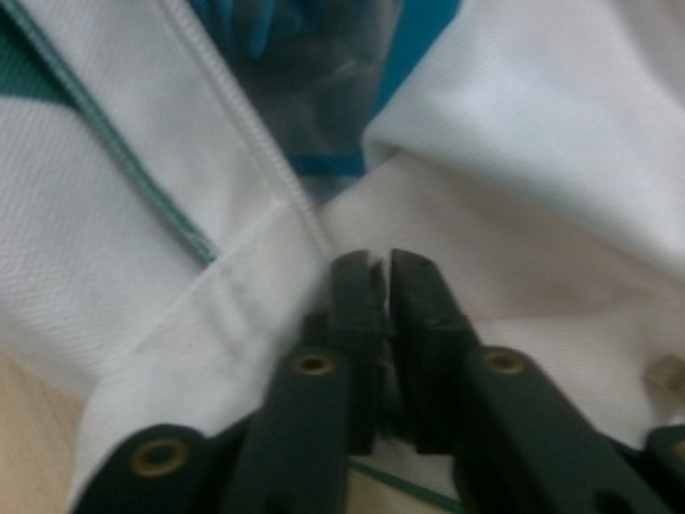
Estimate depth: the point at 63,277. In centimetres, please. ~8.6 cm.
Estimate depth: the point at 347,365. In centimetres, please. ~7.1 cm.
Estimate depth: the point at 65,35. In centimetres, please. ~8.1 cm.
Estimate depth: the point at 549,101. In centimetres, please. ~10.8 cm.
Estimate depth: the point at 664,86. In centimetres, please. ~12.7 cm.
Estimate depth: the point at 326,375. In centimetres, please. ~6.9 cm.
